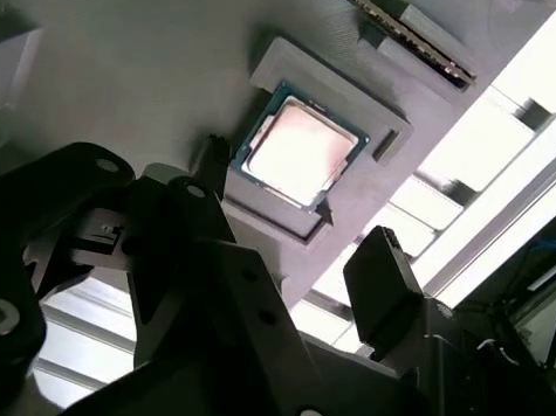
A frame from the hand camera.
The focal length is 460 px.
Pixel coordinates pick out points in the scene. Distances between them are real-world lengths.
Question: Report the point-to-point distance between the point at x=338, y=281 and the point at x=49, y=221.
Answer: 6.3 inches.

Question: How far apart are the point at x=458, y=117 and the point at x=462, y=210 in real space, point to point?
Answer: 1.9 inches.

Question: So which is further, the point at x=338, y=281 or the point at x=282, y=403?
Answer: The point at x=338, y=281.

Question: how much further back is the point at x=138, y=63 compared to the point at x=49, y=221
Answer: 3.1 inches.

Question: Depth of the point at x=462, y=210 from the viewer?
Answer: 8.1 inches.

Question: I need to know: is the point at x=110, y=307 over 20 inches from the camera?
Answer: Nope.

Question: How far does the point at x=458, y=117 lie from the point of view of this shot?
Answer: 6.9 inches.

